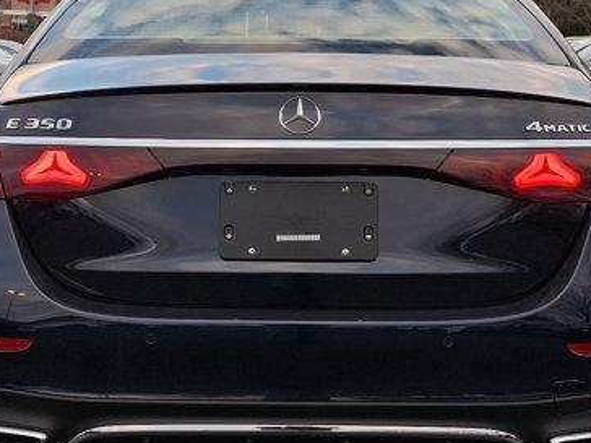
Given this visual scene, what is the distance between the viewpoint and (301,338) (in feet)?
7.19

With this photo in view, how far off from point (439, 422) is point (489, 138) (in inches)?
25.6

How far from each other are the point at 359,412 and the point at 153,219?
0.63 metres

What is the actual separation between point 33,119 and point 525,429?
1.34 meters

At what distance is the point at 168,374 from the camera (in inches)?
86.9

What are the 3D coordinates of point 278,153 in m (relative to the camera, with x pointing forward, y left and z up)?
(2.19, 0.04, 0.15)

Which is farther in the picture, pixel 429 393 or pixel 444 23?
pixel 444 23

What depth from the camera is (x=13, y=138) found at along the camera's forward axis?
2265mm

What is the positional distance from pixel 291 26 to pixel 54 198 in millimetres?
956

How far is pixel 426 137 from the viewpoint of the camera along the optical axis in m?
2.22

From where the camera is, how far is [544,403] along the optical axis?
7.32ft

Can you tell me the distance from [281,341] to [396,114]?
58 cm

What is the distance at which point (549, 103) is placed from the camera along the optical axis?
91.1 inches

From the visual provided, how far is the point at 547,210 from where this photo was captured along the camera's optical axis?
2.25m

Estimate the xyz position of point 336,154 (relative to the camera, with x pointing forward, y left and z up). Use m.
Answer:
(2.19, -0.09, 0.15)

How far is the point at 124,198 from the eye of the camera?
2218 mm

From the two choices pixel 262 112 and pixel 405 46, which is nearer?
pixel 262 112

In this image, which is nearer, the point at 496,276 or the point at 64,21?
the point at 496,276

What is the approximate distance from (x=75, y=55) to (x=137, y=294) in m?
0.79

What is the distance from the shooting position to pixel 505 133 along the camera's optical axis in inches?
88.1

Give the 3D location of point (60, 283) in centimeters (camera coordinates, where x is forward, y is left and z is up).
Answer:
(226, 54, -14)
